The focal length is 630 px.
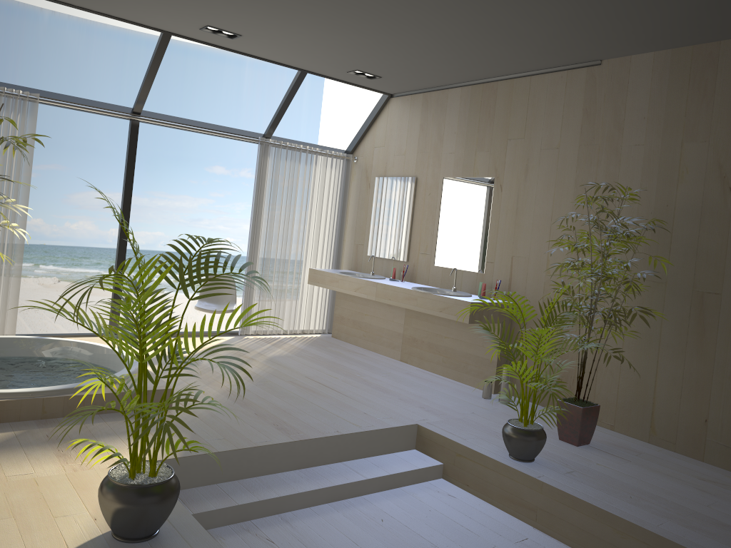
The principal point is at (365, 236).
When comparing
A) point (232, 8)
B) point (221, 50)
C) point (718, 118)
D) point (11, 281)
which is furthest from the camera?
point (221, 50)

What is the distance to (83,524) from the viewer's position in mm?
2470

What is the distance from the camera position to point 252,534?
3062 millimetres

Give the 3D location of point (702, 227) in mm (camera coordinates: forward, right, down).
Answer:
(4192, 2233, -59)

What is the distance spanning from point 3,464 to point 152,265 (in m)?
1.50

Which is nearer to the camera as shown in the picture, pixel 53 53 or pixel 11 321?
pixel 11 321

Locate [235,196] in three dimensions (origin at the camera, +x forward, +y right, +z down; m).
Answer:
(16.76, -3.45, -1.05)

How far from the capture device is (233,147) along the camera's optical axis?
16.7m

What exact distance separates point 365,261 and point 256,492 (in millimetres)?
3910

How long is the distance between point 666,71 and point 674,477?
2.70 metres

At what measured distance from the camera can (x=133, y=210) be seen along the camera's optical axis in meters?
15.8

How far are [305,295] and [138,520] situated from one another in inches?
187

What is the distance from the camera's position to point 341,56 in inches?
219

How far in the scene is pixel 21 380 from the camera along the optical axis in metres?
4.21

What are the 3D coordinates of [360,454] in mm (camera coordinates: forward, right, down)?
(3951, -33, 1364)

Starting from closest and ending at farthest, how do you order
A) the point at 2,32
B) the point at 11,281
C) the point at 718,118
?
the point at 718,118
the point at 11,281
the point at 2,32

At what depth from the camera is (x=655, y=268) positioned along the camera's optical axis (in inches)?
174

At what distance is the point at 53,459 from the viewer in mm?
3051

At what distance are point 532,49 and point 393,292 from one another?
7.89 feet

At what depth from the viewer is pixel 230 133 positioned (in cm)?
646

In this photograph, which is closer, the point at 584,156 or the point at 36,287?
the point at 584,156

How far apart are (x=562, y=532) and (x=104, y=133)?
14683 mm

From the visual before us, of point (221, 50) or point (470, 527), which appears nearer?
point (470, 527)
